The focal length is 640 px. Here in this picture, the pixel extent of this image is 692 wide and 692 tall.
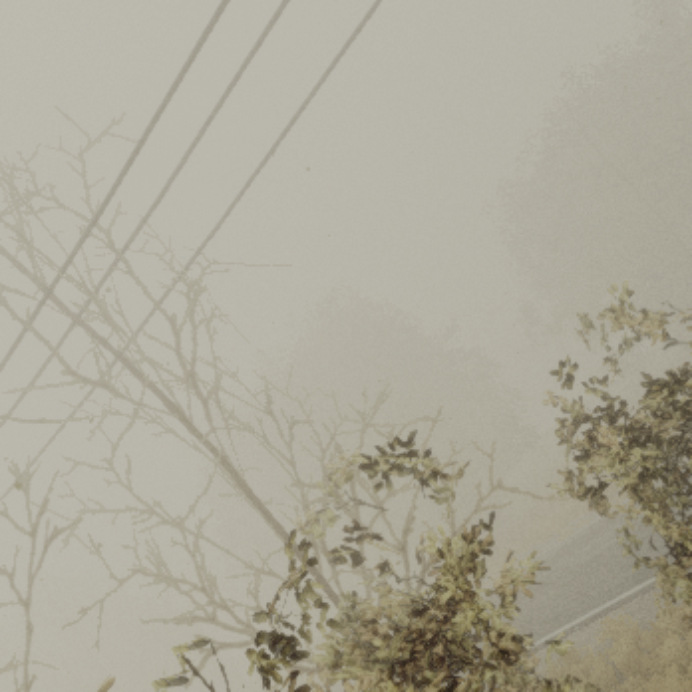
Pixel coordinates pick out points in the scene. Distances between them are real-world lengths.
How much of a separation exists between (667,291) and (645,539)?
23.2 meters

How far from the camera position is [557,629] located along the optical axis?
14218 millimetres

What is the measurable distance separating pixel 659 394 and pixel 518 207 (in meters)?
34.5

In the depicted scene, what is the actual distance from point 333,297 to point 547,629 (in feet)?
96.1

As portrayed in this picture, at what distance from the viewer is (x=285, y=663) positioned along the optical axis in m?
3.42

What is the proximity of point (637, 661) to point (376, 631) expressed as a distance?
7635 mm

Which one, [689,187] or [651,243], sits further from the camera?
[689,187]

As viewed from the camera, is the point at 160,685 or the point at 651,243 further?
the point at 651,243

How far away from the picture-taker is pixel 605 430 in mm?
6421

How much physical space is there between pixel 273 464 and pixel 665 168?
92.2 ft

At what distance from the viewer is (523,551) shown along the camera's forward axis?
79.4 feet

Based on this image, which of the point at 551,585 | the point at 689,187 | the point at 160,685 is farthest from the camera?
the point at 689,187

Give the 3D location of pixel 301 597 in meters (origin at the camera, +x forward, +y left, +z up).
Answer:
(4.28, 0.31, -1.78)

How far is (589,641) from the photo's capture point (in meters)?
12.8

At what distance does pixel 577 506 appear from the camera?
2327 cm

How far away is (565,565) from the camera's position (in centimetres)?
1781

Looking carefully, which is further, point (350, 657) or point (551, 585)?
point (551, 585)

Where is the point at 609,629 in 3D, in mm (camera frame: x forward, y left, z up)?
(12329, -5630, -6050)

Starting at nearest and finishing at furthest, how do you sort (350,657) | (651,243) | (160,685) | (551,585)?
(160,685) < (350,657) < (551,585) < (651,243)

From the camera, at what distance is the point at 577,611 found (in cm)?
1428
